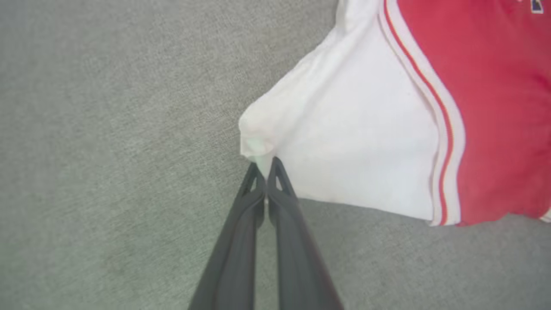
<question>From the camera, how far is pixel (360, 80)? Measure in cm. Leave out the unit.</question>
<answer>13.3</answer>
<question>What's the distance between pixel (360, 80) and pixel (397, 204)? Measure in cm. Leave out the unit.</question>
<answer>8.0</answer>
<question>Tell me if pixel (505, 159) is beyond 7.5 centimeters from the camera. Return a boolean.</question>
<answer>True</answer>
